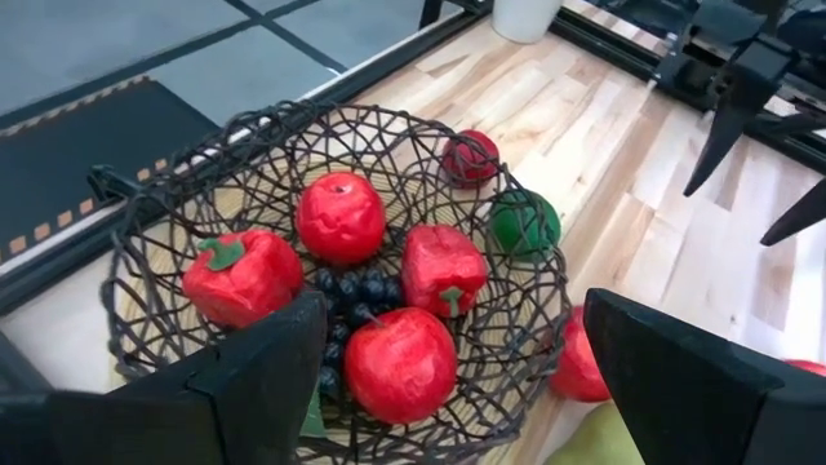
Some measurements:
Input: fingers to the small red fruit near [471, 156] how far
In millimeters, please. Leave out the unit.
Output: 289
